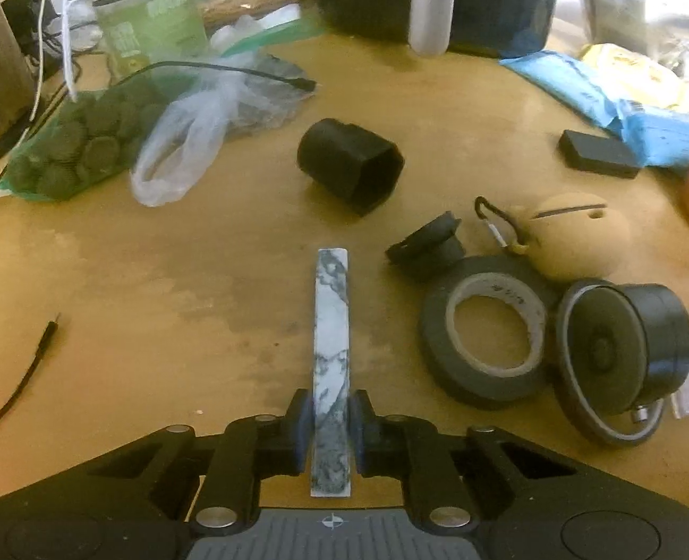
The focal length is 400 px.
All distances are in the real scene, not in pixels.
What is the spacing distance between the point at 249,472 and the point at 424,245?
128 mm

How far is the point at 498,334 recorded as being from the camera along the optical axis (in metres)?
0.185

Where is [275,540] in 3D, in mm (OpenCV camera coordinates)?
(-11, 41, 52)

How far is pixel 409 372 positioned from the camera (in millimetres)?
176

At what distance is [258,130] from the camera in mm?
265

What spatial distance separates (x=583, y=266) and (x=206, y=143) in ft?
0.782

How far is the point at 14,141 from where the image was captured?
0.296 m

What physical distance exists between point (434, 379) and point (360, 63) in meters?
0.285

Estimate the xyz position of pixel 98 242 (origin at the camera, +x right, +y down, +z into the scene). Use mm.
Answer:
(-158, -27, 218)

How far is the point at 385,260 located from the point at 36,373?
0.691 ft

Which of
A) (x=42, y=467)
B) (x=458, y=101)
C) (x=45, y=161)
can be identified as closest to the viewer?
(x=42, y=467)

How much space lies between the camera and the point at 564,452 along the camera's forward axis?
0.501 ft

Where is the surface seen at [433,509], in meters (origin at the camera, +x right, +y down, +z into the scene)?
(0.016, 0.040, 0.060)

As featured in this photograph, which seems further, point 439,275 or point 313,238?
point 313,238

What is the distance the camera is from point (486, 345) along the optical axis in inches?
7.17

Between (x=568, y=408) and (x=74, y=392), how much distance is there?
241 millimetres

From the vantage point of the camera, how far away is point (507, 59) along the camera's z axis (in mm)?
333

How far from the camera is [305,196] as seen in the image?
231 mm

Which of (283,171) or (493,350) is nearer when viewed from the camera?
(493,350)

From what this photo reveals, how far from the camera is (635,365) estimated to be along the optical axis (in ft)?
0.404

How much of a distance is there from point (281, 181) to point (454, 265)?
0.389ft

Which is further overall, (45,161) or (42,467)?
(45,161)

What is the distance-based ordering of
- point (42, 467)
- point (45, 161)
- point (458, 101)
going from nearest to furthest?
point (42, 467) → point (45, 161) → point (458, 101)
